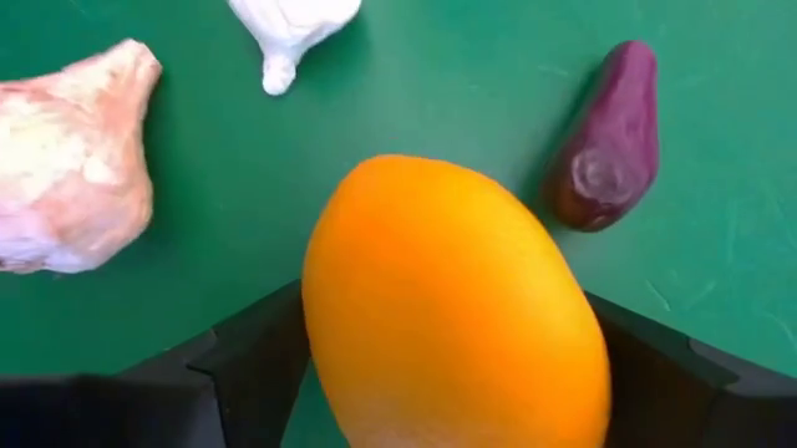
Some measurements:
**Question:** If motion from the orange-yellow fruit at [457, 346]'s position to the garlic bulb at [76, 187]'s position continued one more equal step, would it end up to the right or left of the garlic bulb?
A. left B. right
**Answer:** A.

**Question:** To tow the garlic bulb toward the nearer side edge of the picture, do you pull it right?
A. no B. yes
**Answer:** A.

